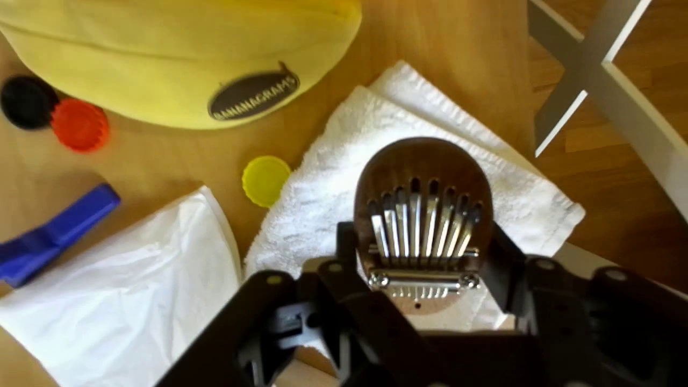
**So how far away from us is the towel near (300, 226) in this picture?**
About 0.232 meters.

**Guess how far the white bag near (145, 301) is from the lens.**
0.260 meters.

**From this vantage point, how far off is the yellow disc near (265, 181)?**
0.244 meters, roughly.

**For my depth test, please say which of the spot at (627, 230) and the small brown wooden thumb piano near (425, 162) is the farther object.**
The more distant is the spot at (627, 230).

